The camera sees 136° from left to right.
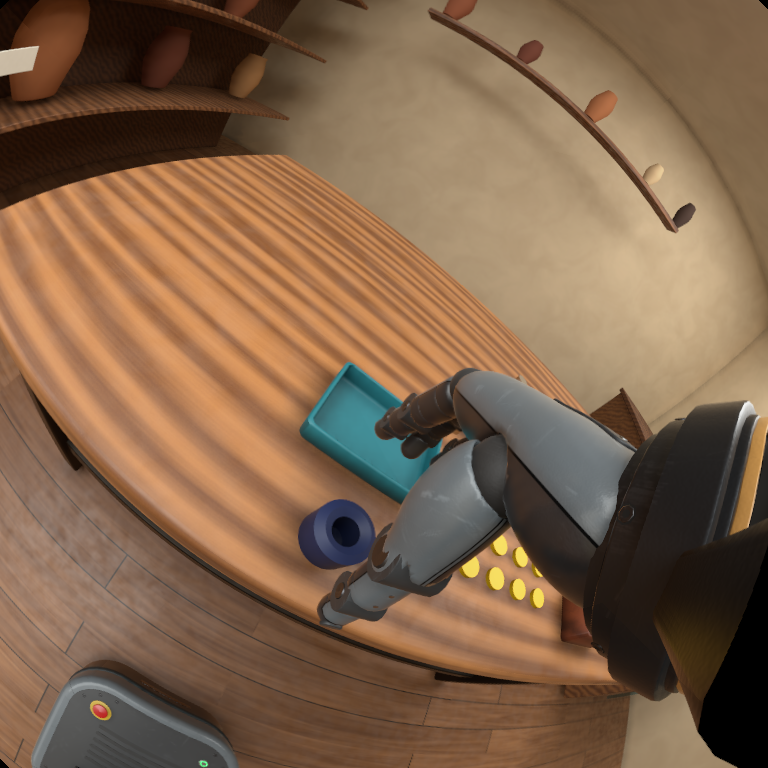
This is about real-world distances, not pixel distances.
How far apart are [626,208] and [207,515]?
11.161 feet

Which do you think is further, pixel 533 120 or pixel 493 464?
pixel 533 120

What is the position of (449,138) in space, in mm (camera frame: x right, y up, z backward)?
(571, 2140, -2214)

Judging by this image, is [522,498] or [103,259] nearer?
[522,498]

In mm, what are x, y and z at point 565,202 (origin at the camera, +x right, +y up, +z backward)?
(1604, 1604, -2232)

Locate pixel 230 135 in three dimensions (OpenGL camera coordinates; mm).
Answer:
(-1717, 2779, -2576)

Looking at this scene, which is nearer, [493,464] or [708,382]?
[493,464]

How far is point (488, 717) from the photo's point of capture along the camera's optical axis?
0.81 meters

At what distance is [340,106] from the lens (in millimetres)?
2230

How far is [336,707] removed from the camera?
2.114 ft

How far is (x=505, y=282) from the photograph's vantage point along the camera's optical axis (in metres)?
2.85

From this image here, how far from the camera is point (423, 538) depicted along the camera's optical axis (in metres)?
0.09

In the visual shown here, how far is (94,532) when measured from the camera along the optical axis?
58.0 centimetres

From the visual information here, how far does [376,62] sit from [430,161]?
1153 mm

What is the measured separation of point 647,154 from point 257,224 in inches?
130.34

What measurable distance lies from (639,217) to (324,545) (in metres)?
3.41

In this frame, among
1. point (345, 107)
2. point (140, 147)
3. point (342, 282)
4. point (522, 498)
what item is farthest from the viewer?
point (345, 107)

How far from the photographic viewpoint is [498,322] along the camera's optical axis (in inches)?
35.58

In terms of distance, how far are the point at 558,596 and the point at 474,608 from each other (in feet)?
0.68

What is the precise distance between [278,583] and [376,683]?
40.10 inches

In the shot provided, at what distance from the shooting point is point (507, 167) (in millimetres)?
2226

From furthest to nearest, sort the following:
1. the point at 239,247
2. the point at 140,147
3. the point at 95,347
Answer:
the point at 140,147, the point at 239,247, the point at 95,347

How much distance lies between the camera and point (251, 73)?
146.2cm
